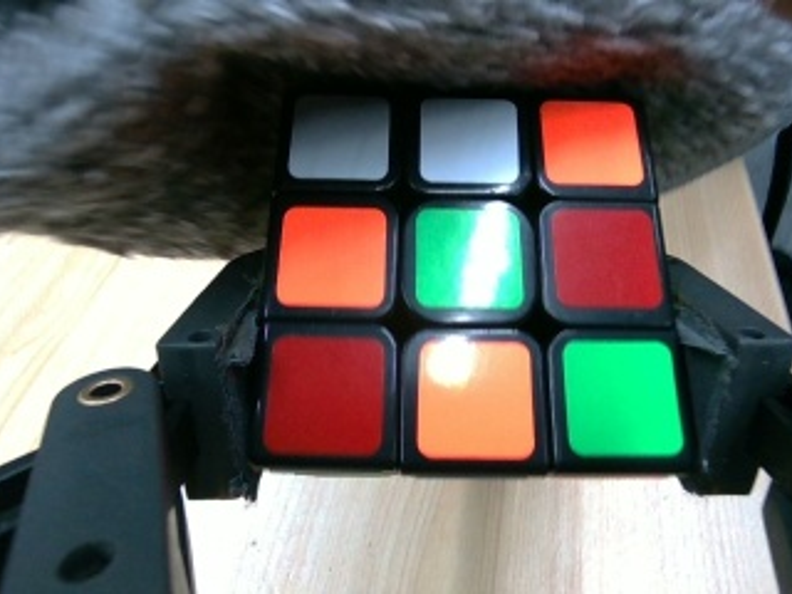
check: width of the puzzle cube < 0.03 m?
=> no
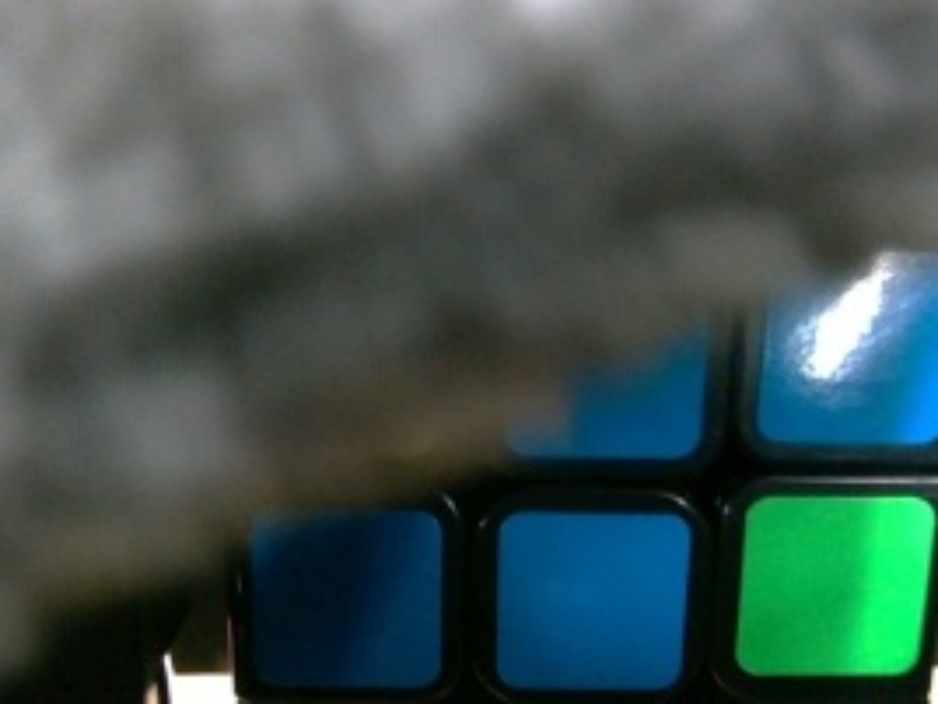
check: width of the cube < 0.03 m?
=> yes
